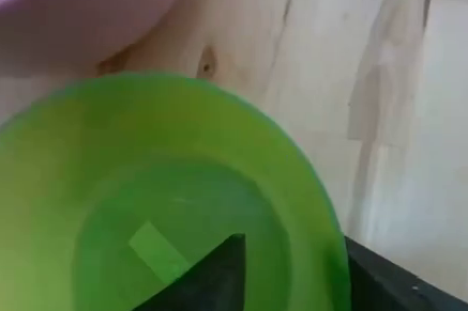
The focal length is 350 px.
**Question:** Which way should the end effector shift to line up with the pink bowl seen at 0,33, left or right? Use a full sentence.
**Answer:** In this image, the pink bowl seen at 0,33 sits on the gripper's left.

